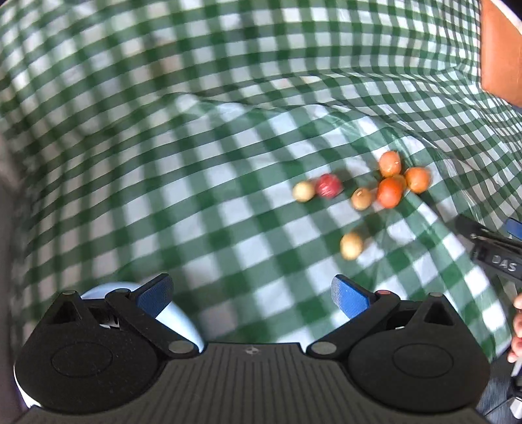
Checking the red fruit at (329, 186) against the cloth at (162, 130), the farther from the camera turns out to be the cloth.
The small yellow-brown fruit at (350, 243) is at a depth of 9.7 inches.
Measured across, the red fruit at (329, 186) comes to 1.3 inches.
